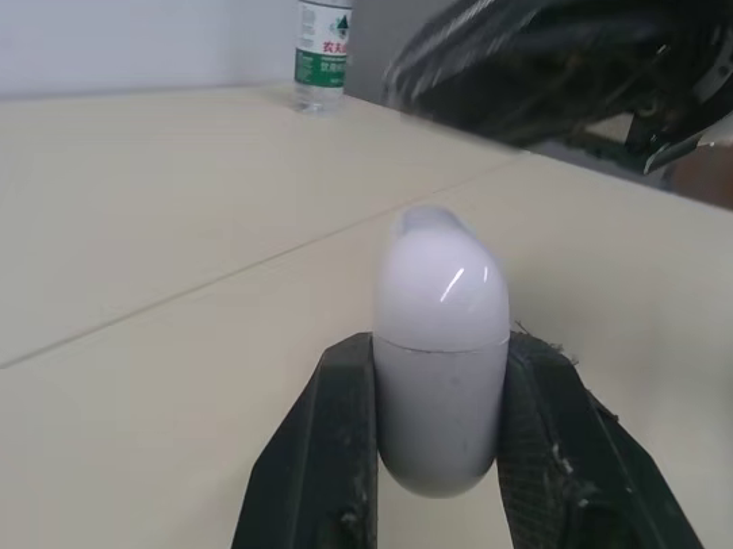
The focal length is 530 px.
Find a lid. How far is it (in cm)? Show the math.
Location: (440, 284)
Opposite edges: (379, 279), (503, 279)
Size in pixels = 503 − 379 = 124 px
Real size ≈ 1.8 cm
Distance from the camera = focal length × real size / size in pixels = 530 × 1.8 / 124 = 7.7 cm
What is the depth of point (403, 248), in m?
0.079
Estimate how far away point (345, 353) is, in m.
0.080
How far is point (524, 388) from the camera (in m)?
0.072
